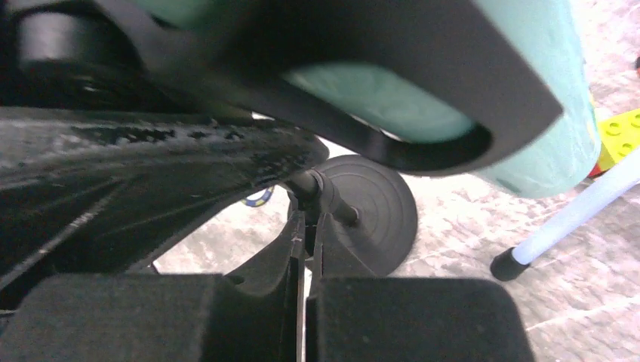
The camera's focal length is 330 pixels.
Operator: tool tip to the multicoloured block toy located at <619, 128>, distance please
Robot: roughly 22.4 cm
